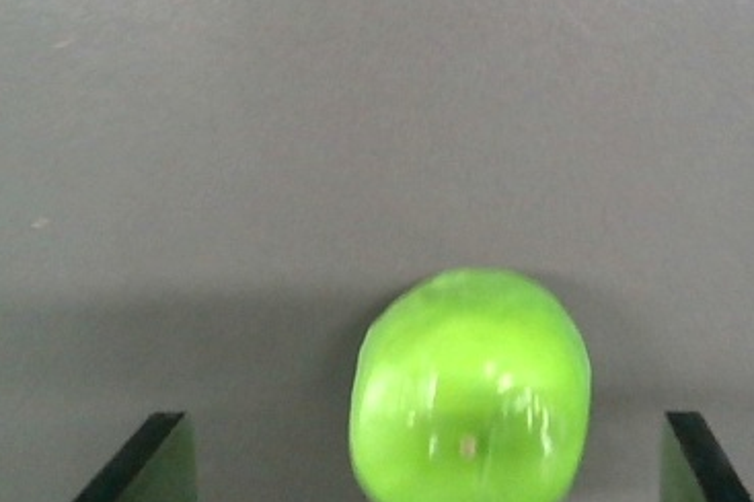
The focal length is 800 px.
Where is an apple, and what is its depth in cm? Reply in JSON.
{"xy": [469, 414], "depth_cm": 19.9}
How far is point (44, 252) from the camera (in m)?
0.28
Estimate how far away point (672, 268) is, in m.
0.27
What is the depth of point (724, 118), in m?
0.27
